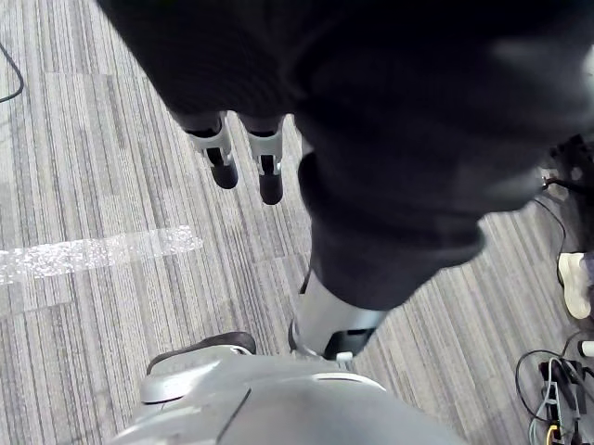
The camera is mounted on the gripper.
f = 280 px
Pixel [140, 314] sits 53.5 cm from the camera.
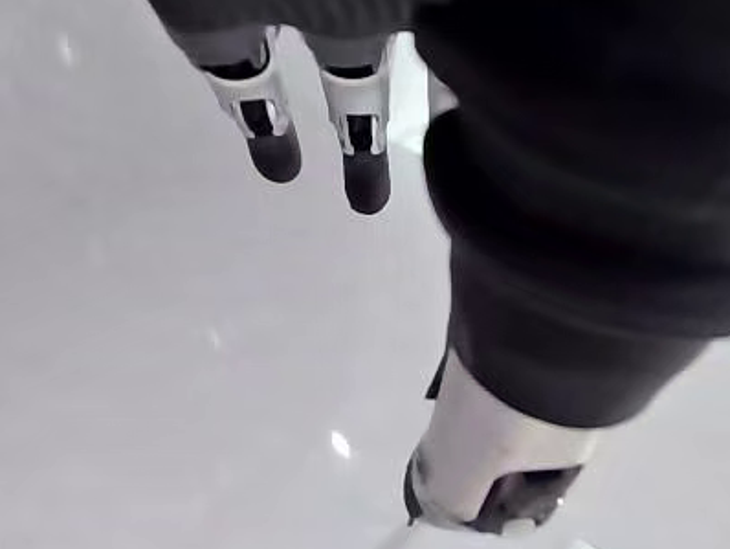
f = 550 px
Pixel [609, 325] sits 12.0 cm from the camera.
